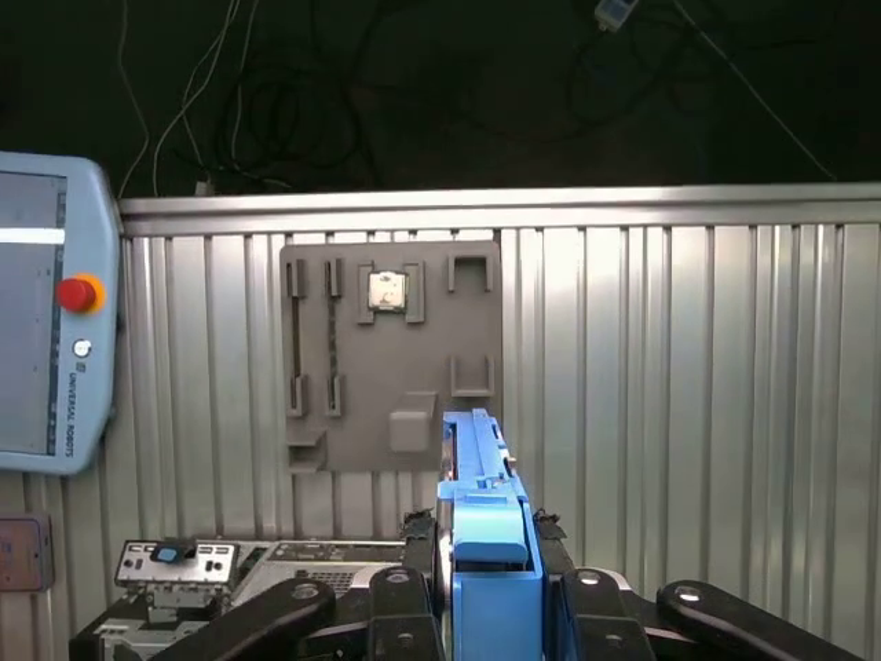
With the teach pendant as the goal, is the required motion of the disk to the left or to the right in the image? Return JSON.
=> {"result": "left"}
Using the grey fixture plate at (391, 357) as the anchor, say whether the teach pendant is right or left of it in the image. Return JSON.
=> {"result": "left"}
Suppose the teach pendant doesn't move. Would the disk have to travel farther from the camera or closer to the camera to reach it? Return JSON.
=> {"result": "farther"}
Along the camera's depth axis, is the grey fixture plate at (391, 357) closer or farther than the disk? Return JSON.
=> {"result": "farther"}
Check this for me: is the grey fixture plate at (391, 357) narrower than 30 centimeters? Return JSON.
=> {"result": true}
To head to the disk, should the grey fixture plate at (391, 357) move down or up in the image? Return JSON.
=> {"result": "down"}
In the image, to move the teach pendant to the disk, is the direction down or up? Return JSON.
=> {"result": "down"}
